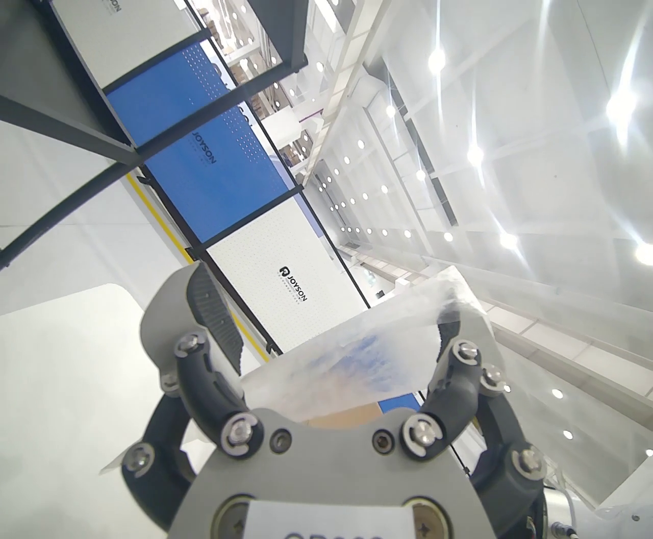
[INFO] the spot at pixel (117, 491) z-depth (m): 0.23
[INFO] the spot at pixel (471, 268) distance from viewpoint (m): 10.22
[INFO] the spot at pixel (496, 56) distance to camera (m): 5.28
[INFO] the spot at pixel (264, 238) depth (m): 2.26
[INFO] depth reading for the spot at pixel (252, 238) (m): 2.24
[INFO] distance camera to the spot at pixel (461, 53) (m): 5.83
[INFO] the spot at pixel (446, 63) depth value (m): 6.30
